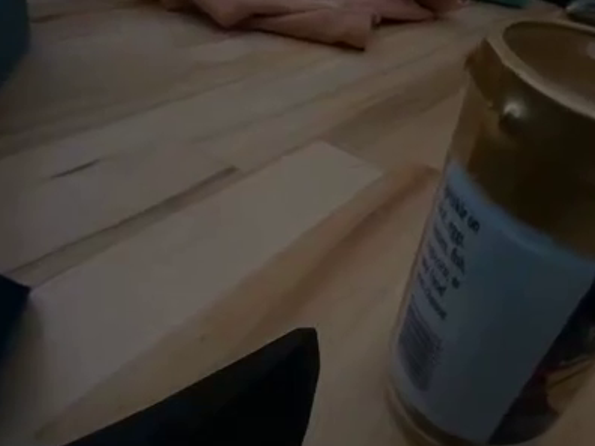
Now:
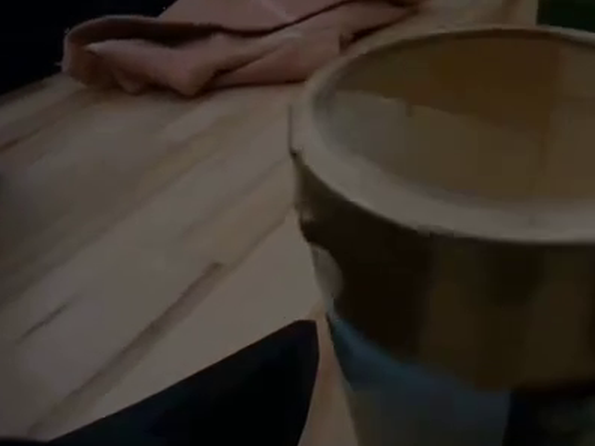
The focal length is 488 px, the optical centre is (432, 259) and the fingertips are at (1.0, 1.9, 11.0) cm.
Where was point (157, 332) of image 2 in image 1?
[170, 207]
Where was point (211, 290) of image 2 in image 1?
[224, 187]
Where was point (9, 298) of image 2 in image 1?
[30, 147]
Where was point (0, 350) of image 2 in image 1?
[16, 188]
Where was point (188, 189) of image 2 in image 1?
[212, 104]
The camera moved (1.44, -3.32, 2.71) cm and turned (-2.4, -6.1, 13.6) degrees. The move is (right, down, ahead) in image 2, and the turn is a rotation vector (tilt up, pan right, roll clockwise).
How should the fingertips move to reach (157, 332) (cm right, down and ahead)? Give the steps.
Match in image 1: (170, 207)
Lens distortion: small
With the camera's turn undone = (170, 207) rotated by (2.4, 6.1, -13.6) degrees = (226, 244)
Shift in y = 244 − 332 = -88 px
Pixels from centre = 244 − 259 = -15 px
Depth = (focal length × move down − pixels from centre × move ahead) ÷ shift = (488 × (-3.32) − (-15) × 2.71) ÷ (-88) = (-1620.16 − (-40.65)) ÷ (-88) = -1579.51 ÷ (-88) = 17.9 cm
Right of the camera ≈ -10.2 cm
Down from the camera ≈ 2.7 cm
Offset = (right, down, depth) − fingertips = (-10.2, 2.7, 17.9) − (1.0, 1.9, 11.0) = (-11.2, 0.8, 6.9) cm
Is that point where the fingertips would close? no
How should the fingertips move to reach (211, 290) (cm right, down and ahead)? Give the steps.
Match in image 1: (224, 187)
Lens distortion: small
With the camera's turn undone = (224, 187) rotated by (2.4, 6.1, -13.6) degrees = (269, 213)
Shift in y = 213 − 290 = -77 px
Pixels from centre = 213 − 259 = -46 px
Depth = (focal length × move down − pixels from centre × move ahead) ÷ shift = (488 × (-3.32) − (-46) × 2.71) ÷ (-77) = (-1620.16 − (-124.66)) ÷ (-77) = -1495.5 ÷ (-77) = 19.4 cm
Right of the camera = (x − centre x) × depth ÷ focal length = (211 − 432) × 19.4 ÷ 488 = -8.8 cm
Down from the camera = (y − centre y) × depth ÷ focal length = (290 − 259) × 19.4 ÷ 488 = 1.2 cm
Offset = (right, down, depth) − fingertips = (-8.8, 1.2, 19.4) − (1.0, 1.9, 11.0) = (-9.8, -0.7, 8.4) cm
Is that point where the fingertips would close? no
